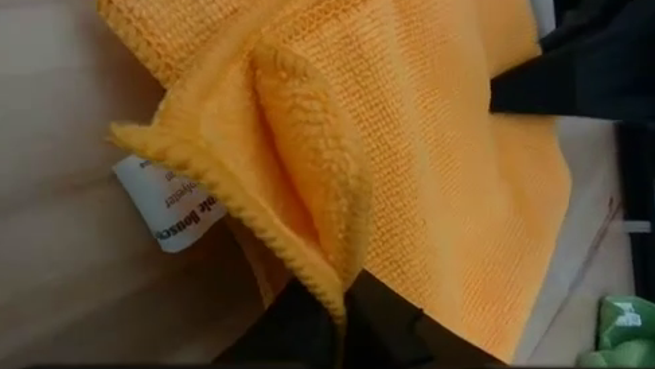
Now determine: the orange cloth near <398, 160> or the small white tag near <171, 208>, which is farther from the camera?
The orange cloth
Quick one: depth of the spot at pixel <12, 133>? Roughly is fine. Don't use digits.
Seven centimetres
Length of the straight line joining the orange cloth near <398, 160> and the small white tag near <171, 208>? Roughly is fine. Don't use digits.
Seven centimetres
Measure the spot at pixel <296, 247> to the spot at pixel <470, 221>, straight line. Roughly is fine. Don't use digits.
Ten centimetres
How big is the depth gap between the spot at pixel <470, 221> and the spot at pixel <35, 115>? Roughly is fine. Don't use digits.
Ten centimetres
